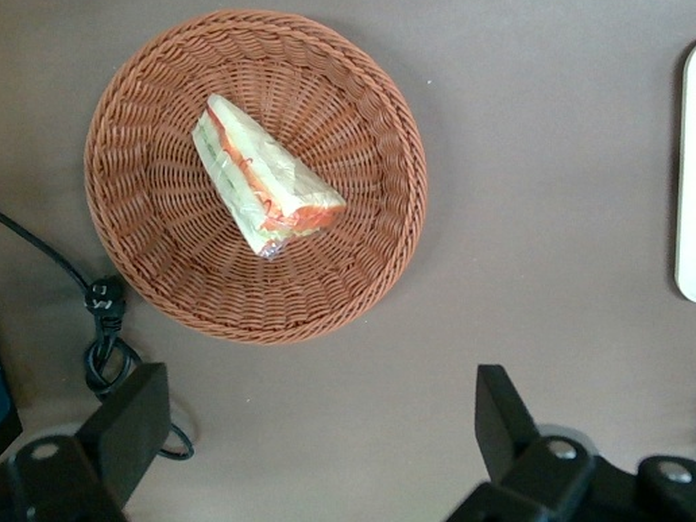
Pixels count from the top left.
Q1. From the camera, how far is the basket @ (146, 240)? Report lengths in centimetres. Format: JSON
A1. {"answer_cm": 48.1}

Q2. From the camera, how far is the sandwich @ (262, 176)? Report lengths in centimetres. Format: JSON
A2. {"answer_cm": 39.1}

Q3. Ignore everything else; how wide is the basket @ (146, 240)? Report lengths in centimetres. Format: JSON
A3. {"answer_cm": 28.9}

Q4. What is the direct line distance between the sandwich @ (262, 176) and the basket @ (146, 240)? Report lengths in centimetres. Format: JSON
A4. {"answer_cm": 16.3}

